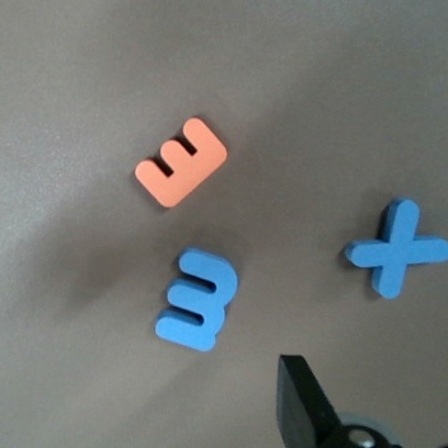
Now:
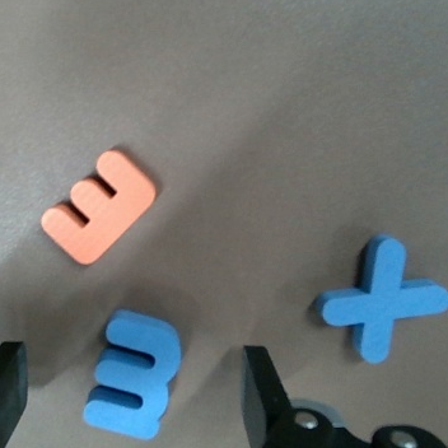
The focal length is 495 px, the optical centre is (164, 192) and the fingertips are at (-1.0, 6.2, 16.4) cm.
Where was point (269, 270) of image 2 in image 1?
[309, 221]
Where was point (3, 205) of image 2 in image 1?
[99, 159]
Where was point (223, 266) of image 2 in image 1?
[273, 216]
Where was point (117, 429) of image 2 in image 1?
[182, 342]
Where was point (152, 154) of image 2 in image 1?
[224, 122]
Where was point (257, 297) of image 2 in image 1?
[299, 242]
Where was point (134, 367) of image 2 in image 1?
[199, 292]
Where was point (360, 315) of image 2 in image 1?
[380, 259]
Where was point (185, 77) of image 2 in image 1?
[245, 57]
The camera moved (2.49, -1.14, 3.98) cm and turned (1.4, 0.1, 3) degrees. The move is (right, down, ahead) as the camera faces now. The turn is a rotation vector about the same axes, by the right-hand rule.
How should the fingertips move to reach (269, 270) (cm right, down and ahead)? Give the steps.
Match in image 1: (309, 221)
Lens distortion: small
With the camera's turn undone = (309, 221) rotated by (-1.4, -0.1, -3) degrees = (310, 226)
Parallax in y = 226 − 270 = -44 px
Pixels from centre = 226 − 192 = 34 px
Depth = (focal length × move down − pixels from centre × move ahead) / parallax = (495 × (-1.14) − 34 × 3.98) / (-44) = (-564.3 − 135.32) / (-44) = -699.62 / (-44) = 15.9 cm
Right of the camera = (x − centre x) × depth / focal length = (269 − 164) × 15.9 / 495 = 3.4 cm
Down from the camera = (y − centre y) × depth / focal length = (270 − 192) × 15.9 / 495 = 2.5 cm
Offset = (right, down, depth) − fingertips = (3.4, 2.5, 15.9) − (-1.0, 6.2, 16.4) = (4.4, -3.7, -0.5) cm
Between the fingers? no
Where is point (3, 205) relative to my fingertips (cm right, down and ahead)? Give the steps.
Match in image 1: (99, 159)
Lens distortion: small
With the camera's turn undone = (99, 159) rotated by (-1.4, -0.1, -3) degrees = (97, 175)
Parallax in x = 97 − 3 = 94 px
Pixels from centre = 97 − 164 = -67 px
Depth = (focal length × move right − pixels from centre × move ahead) / parallax = (495 × 2.49 − (-67) × 3.98) / 94 = (1232.55 − (-266.66)) / 94 = 1499.21 / 94 = 15.9 cm
Right of the camera = (x − centre x) × depth / focal length = (3 − 164) × 15.9 / 495 = -5.2 cm
Down from the camera = (y − centre y) × depth / focal length = (205 − 192) × 15.9 / 495 = 0.4 cm
Offset = (right, down, depth) − fingertips = (-5.2, 0.4, 15.9) − (-1.0, 6.2, 16.4) = (-4.2, -5.8, -0.5) cm
Between the fingers? no
